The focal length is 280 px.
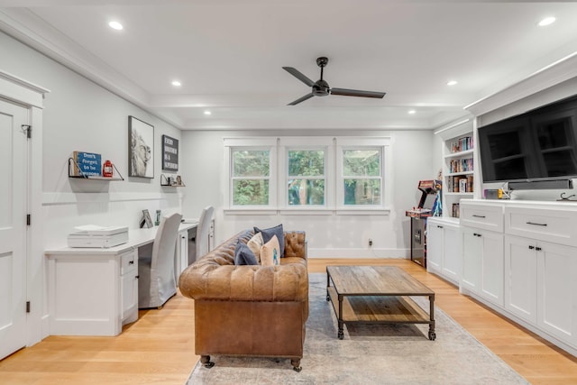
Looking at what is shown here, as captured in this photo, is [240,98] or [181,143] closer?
[240,98]

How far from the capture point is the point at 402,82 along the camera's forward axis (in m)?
3.42

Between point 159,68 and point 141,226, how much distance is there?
81.5 inches

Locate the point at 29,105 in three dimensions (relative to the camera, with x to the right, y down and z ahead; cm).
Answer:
(-206, -69, 222)

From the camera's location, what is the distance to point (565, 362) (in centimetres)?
202

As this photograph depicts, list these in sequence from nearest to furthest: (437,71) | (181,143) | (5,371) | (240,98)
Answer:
(5,371), (437,71), (240,98), (181,143)

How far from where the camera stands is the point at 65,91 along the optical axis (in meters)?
2.61

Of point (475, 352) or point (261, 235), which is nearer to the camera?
point (475, 352)

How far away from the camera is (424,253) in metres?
4.56

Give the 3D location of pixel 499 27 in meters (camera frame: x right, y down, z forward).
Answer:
(1.68, -1.32, 2.23)

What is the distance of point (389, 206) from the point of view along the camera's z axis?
17.0ft

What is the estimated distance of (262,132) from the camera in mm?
5250

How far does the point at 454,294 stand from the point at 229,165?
13.3 ft

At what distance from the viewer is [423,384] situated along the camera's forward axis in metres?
1.78

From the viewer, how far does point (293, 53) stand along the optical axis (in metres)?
2.67

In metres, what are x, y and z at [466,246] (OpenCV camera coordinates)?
(2.13, 0.65, 3.34)

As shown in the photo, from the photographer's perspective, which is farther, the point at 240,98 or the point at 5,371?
the point at 240,98

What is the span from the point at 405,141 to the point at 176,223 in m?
4.21

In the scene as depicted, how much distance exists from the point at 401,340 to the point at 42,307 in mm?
3015

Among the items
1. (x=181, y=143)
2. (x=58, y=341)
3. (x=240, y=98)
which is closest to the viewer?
(x=58, y=341)

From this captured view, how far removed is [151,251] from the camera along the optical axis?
329 centimetres

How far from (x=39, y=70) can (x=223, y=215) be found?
3.37m

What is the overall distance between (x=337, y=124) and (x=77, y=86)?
3.74 metres
